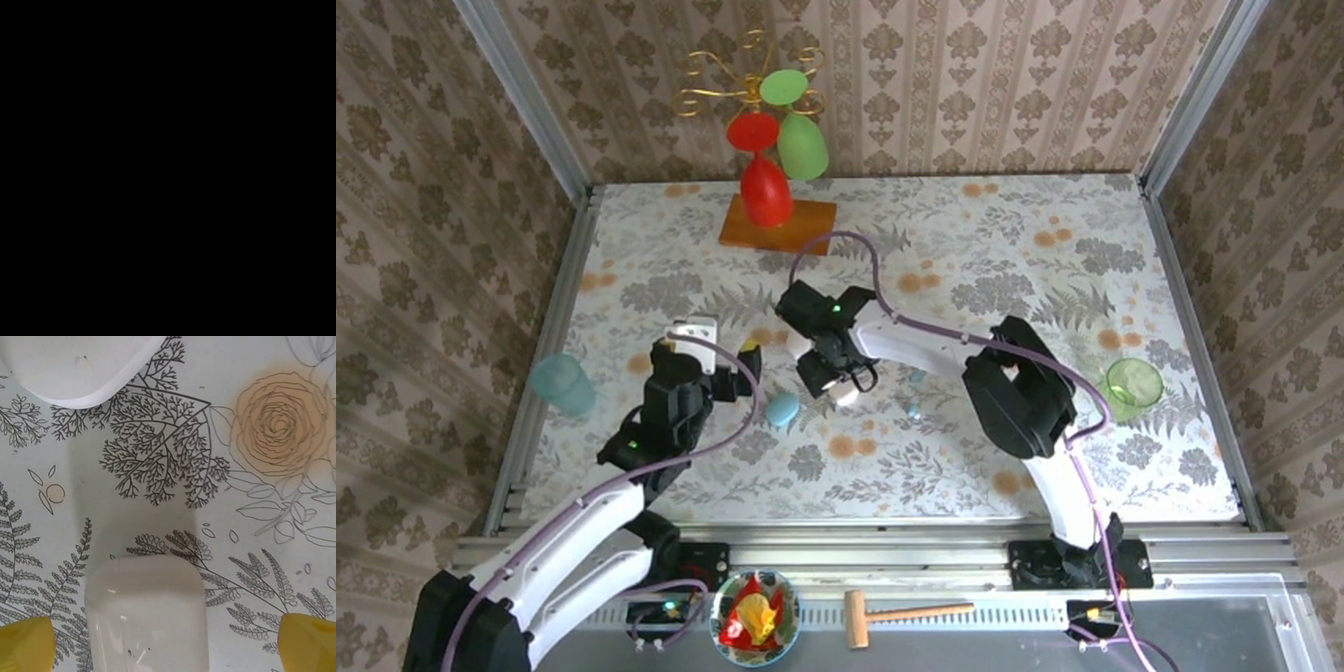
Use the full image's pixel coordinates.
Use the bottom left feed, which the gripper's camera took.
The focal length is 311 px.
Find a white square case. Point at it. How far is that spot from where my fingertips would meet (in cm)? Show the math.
Where the fingertips would meet: pixel (167, 630), depth ~ 9.3 cm
White square case: pixel (147, 627), depth ~ 10.6 cm
Ahead = object depth - fingertip depth = 10.6 - 9.3 = 1.3 cm
Right of the fingertips ~ -0.6 cm
Down from the fingertips ~ 0.4 cm
Straight-line distance = sqrt(ahead**2 + right**2 + down**2) = sqrt(1.3**2 + (-0.6)**2 + 0.4**2) = 1.5 cm
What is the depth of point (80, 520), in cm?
12.2
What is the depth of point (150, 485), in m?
0.120
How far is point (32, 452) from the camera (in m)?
0.117
